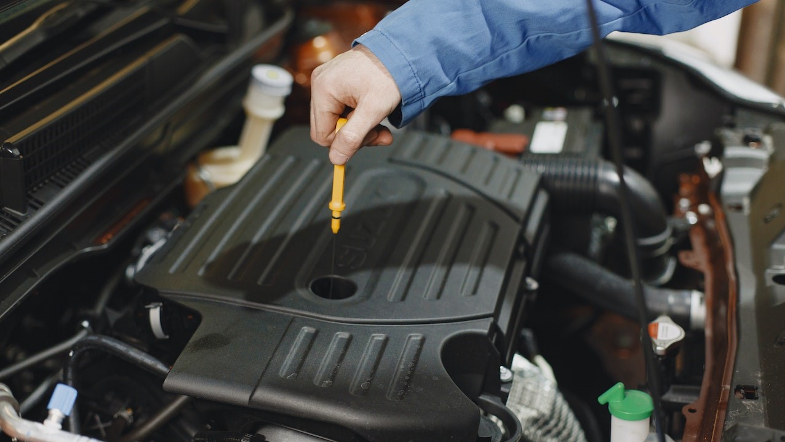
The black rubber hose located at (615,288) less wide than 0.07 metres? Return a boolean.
True
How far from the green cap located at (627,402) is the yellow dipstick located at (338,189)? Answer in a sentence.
The distance from the yellow dipstick located at (338,189) to the green cap located at (627,402) is 0.316 metres.
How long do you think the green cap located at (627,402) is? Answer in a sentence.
Judging from the image, the green cap located at (627,402) is about 0.048 metres long.
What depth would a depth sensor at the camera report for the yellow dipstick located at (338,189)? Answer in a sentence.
In camera coordinates, the yellow dipstick located at (338,189) has a depth of 1.017 metres.
